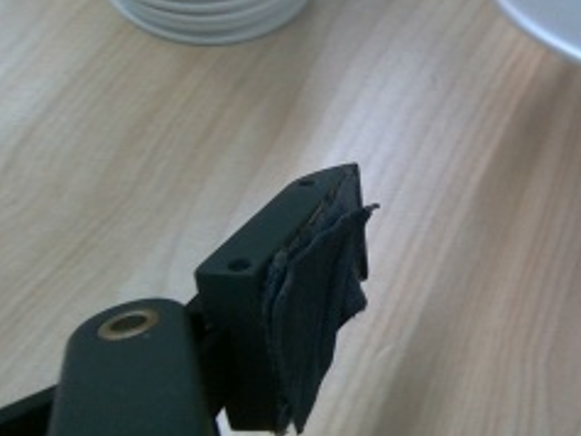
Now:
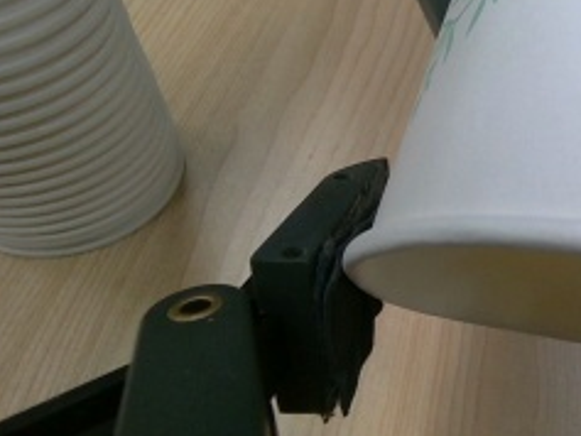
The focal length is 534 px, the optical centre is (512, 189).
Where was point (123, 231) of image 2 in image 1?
[251, 32]
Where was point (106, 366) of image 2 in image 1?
[220, 154]
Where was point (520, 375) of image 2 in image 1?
out of view
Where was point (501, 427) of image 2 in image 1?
out of view
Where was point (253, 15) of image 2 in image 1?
out of view
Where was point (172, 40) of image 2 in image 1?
out of view
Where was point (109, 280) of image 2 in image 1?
[231, 76]
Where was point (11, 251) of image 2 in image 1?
[149, 27]
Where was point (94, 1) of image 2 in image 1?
out of view
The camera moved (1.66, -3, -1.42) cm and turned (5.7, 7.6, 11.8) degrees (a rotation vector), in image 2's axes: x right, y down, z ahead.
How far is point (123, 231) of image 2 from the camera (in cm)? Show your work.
In image 1: (251, 32)
Lens distortion: small
Without the rotation = (251, 32) rotated by (-5.7, -7.6, -11.8) degrees = (140, 145)
Shift in y = 145 − 231 = -86 px
Pixels from centre = 145 − 189 = -44 px
Depth = (focal length × move down − pixels from centre × move ahead) ÷ shift = (534 × (-3) − (-44) × (-1.42)) ÷ (-86) = (-1602 − 62.48) ÷ (-86) = -1664.48 ÷ (-86) = 19.4 cm
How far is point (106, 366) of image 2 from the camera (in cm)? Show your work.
In image 1: (220, 154)
Lens distortion: small
Without the rotation = (220, 154) rotated by (-5.7, -7.6, -11.8) degrees = (124, 280)
Shift in y = 280 − 366 = -86 px
Pixels from centre = 280 − 189 = 91 px
Depth = (focal length × move down − pixels from centre × move ahead) ÷ shift = (534 × (-3) − 91 × (-1.42)) ÷ (-86) = (-1602 − (-129.22)) ÷ (-86) = -1472.78 ÷ (-86) = 17.1 cm
